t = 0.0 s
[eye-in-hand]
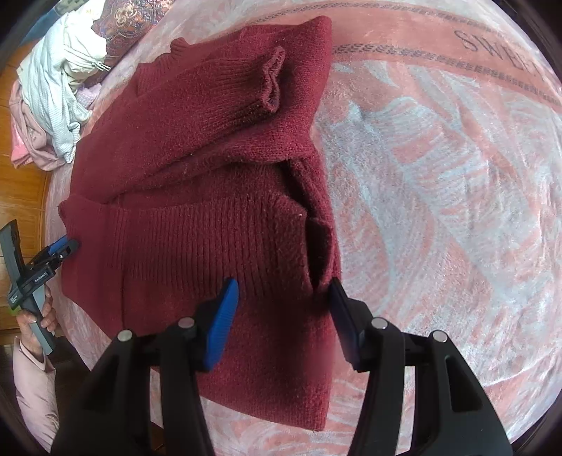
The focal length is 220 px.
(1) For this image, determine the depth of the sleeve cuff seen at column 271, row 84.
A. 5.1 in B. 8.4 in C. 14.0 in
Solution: A
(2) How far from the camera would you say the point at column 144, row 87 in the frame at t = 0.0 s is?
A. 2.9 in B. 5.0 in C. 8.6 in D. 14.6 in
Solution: C
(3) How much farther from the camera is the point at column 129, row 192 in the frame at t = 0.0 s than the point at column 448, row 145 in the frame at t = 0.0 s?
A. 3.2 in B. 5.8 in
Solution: A
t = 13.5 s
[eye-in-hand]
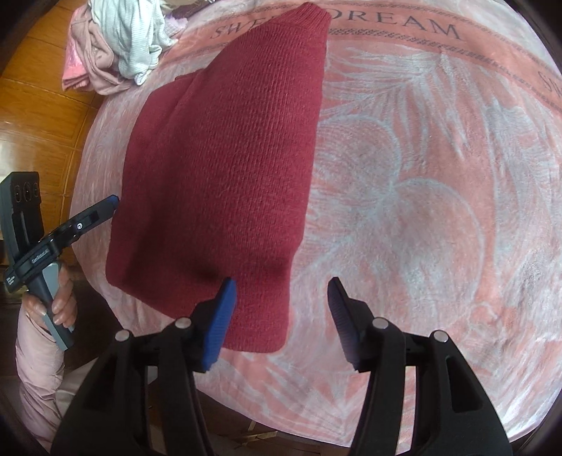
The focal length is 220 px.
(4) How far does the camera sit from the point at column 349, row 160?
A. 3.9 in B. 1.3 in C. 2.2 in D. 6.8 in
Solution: D
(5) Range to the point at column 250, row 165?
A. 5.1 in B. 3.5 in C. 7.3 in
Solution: A
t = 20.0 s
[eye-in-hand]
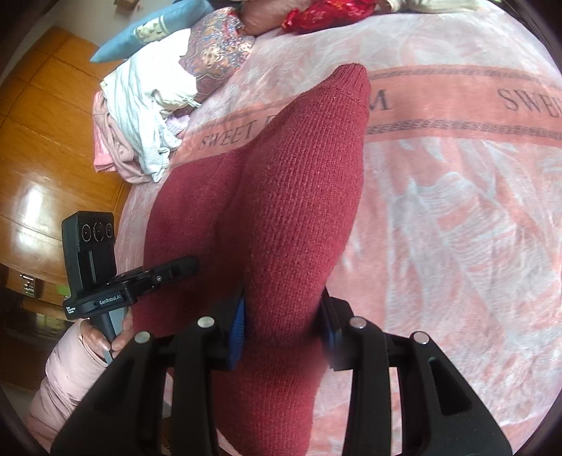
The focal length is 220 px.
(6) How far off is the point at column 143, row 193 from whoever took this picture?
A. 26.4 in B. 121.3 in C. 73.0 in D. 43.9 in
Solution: A
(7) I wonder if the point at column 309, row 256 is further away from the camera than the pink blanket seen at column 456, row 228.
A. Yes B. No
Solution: B
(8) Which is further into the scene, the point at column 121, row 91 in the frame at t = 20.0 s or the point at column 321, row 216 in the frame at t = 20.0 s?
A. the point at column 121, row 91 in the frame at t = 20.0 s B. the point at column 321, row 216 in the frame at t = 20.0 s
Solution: A
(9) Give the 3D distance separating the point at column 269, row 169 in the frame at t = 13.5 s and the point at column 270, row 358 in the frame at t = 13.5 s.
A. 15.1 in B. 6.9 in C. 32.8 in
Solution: B
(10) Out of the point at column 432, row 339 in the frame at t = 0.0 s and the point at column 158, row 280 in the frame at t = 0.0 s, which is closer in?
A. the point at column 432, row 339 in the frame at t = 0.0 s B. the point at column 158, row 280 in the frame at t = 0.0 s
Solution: A
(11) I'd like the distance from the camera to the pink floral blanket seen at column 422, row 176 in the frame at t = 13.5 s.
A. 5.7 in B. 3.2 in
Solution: A
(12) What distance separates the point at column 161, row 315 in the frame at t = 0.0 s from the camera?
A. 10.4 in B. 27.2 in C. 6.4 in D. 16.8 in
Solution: C
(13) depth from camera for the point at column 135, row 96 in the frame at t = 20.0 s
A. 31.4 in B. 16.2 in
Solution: B
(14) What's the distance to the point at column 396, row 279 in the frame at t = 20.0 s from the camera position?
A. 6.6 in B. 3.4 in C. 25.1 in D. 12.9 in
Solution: A
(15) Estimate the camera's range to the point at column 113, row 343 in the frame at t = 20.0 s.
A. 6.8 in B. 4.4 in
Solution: A
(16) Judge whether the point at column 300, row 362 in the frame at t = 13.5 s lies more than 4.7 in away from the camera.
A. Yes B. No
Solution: A
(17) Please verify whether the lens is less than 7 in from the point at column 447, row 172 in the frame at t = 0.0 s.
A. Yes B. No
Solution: A
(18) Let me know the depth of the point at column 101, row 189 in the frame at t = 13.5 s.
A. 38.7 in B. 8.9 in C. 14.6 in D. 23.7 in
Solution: C
